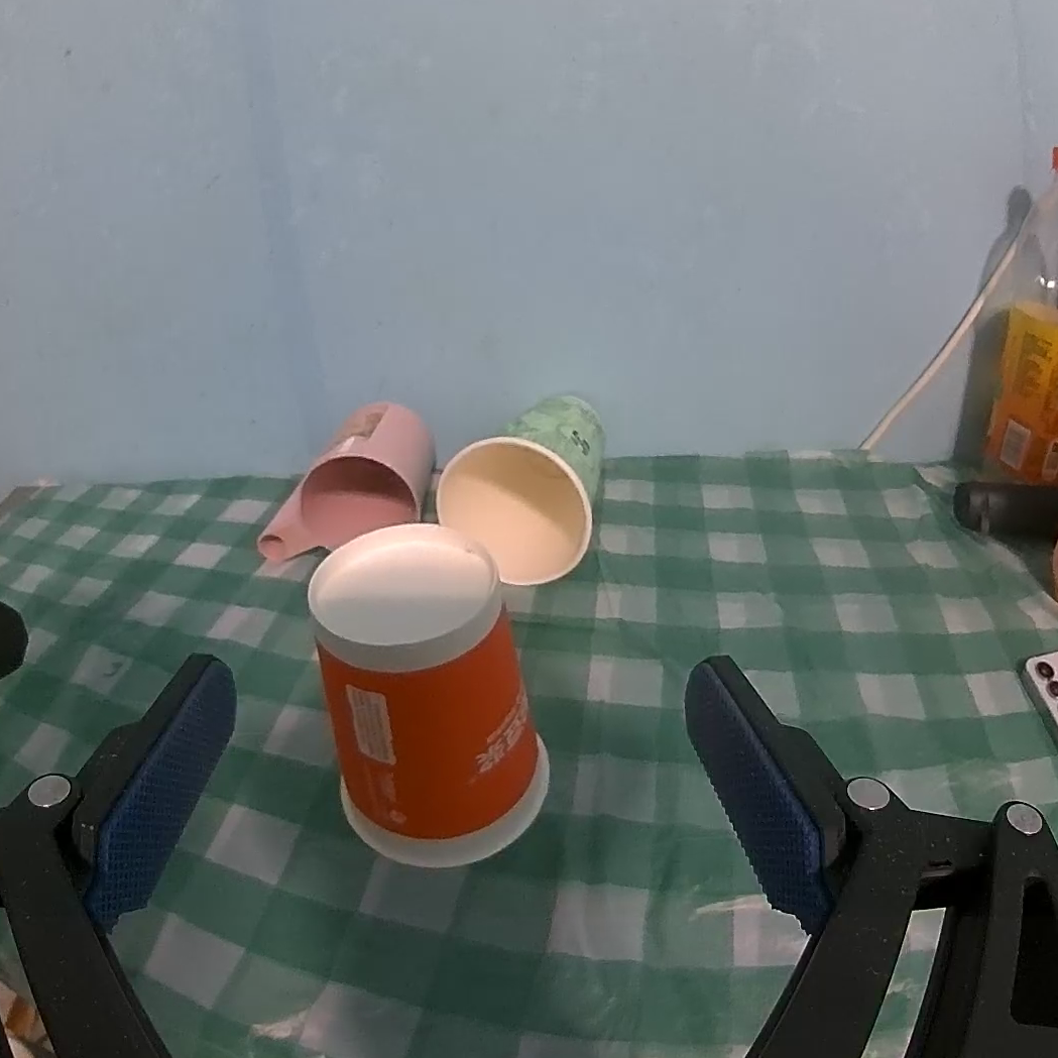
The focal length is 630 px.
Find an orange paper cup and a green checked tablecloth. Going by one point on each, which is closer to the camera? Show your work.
Orange paper cup: pixel (433, 712), depth: about 17.2 cm
Green checked tablecloth: pixel (740, 571), depth: about 33.1 cm
Comparison: 17.2 < 33.1
Answer: orange paper cup
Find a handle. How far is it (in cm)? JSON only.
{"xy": [289, 530], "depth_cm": 37.4}
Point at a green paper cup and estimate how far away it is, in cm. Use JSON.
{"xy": [523, 490], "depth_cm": 38.5}
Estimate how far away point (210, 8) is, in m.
0.303
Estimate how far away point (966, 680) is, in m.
0.229
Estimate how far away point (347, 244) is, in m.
0.391
